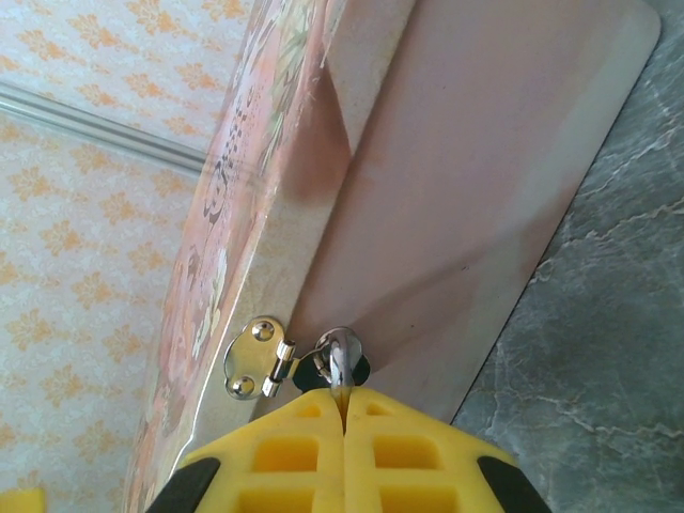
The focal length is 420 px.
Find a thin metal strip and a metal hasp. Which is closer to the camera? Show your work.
Thin metal strip: at (19, 102), depth ≈ 63.9 cm
Metal hasp: at (260, 360), depth ≈ 10.2 cm
Depths: 10.2 < 63.9
Answer: metal hasp
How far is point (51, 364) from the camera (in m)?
0.60
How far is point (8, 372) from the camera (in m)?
0.58
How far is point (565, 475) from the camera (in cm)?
10.5
